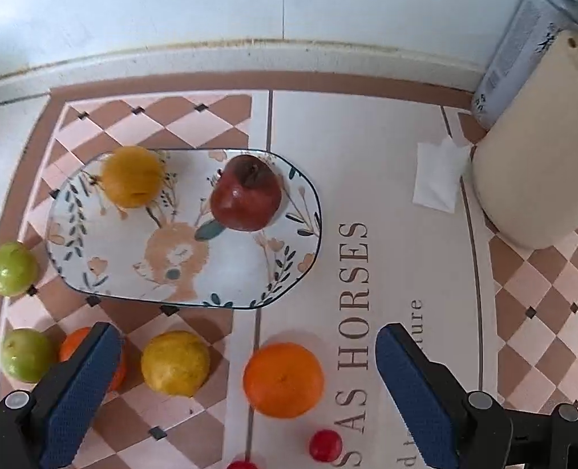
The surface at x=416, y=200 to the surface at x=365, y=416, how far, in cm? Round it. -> 22 cm
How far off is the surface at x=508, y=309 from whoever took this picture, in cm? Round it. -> 32 cm
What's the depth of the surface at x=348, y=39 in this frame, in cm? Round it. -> 38 cm
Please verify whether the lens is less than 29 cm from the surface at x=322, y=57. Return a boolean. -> False
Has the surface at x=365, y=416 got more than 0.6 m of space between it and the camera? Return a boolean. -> False
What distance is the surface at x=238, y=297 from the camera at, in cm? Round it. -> 30 cm
